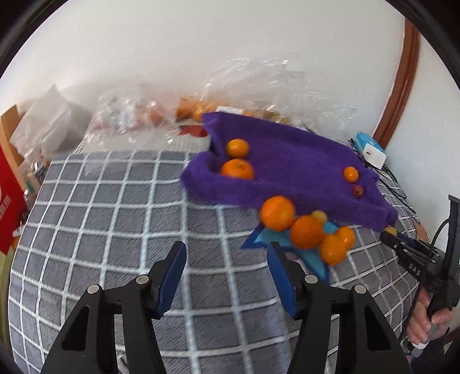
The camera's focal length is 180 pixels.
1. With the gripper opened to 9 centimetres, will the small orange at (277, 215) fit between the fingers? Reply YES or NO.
YES
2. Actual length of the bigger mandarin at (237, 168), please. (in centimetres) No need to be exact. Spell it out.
four centimetres
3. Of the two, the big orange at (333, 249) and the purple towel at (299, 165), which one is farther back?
the purple towel
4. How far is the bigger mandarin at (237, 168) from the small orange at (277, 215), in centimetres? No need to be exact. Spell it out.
seven centimetres
